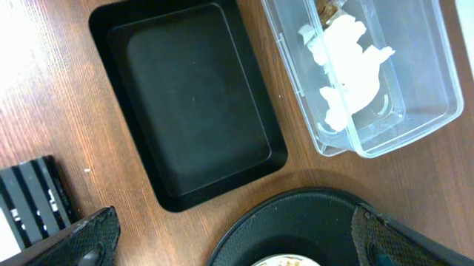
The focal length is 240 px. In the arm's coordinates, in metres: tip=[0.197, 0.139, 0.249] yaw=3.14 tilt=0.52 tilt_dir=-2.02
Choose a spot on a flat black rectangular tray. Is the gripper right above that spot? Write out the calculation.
Flat black rectangular tray: at (192, 103)
Where the gripper would land: (193, 157)
Gap right in the picture ~ -0.002 m
Gap up in the picture ~ 0.077 m
Picture right, in the arm's axes = (cos(yaw), sin(yaw)) = (cos(3.14), sin(3.14)) = (-1.000, 0.002)
Picture up, in the arm's axes = (-sin(yaw), cos(yaw)) = (-0.002, -1.000)
Move = gap right * picture right + gap up * picture up = -0.002 * (-1.000, 0.002) + 0.077 * (-0.002, -1.000) = (0.002, -0.077) m
Goal = tip + move = (0.197, 0.139) + (0.002, -0.077) = (0.199, 0.062) m
Distance to move = sqrt(0.002**2 + (-0.077)**2) = 0.077 m
Lined up (within 0.02 m)? 0.077 >= 0.02, so no
